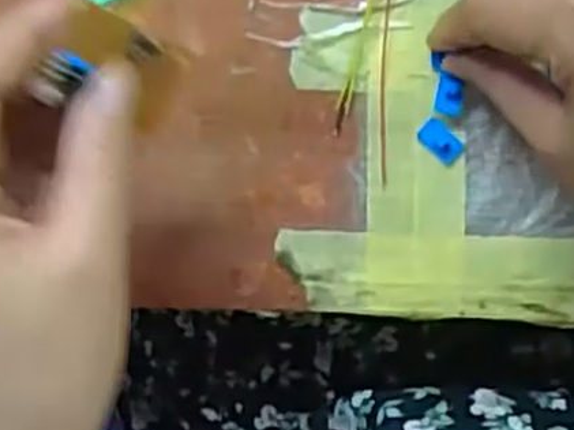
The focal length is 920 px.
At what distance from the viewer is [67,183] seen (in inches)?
9.54

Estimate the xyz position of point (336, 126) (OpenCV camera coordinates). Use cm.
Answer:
(1.8, -3.2, 32.9)

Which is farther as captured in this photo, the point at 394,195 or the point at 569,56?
the point at 394,195

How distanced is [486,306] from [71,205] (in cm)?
15.3

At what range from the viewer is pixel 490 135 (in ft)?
1.053

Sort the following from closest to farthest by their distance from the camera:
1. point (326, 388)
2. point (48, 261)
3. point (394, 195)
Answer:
point (48, 261), point (394, 195), point (326, 388)

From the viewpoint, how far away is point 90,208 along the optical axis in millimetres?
242

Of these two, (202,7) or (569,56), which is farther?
(202,7)

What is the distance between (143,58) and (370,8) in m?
0.095

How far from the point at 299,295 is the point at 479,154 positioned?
81mm

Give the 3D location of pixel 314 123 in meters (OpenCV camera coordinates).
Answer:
(0.010, -0.033, 0.330)

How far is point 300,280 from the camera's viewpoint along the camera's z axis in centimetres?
32.8

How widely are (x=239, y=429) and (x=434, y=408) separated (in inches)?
3.74

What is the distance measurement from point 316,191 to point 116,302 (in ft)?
0.342

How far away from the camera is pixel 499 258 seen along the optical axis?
321mm

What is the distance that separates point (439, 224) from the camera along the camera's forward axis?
0.323m

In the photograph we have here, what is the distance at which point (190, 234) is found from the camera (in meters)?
0.328

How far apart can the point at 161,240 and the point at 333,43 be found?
94mm

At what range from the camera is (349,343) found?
37.3 cm

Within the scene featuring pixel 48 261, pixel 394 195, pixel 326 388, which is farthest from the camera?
pixel 326 388

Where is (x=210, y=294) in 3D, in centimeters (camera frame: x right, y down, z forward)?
(-2.7, 2.8, 33.0)

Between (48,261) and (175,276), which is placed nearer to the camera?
(48,261)

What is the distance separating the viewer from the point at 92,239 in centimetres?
24.0
